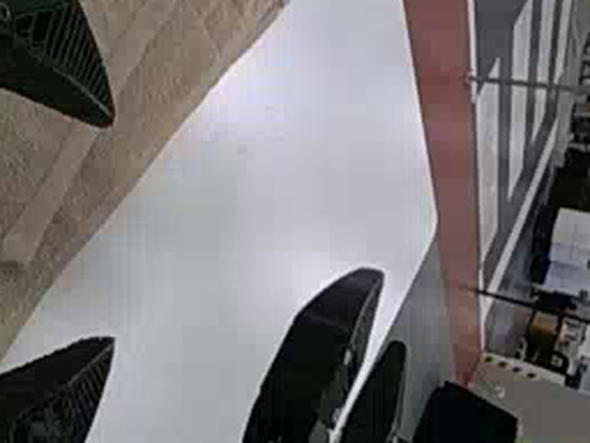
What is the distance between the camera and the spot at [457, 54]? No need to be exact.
312 centimetres
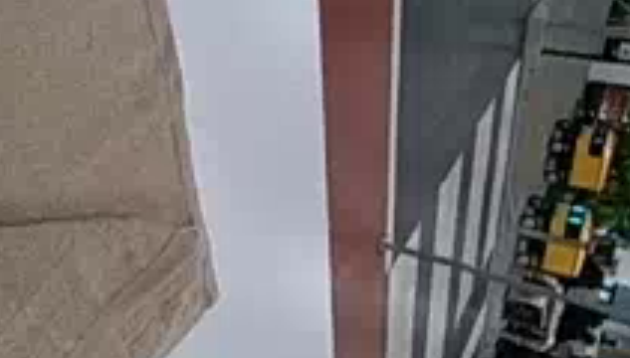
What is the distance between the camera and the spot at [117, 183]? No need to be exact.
33 centimetres
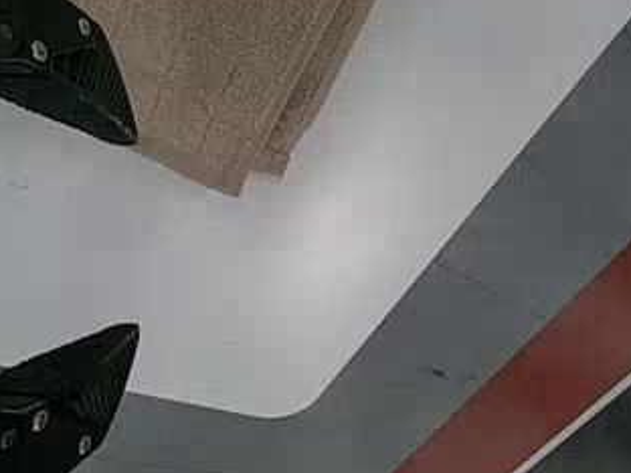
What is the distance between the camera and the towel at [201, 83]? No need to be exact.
22 centimetres
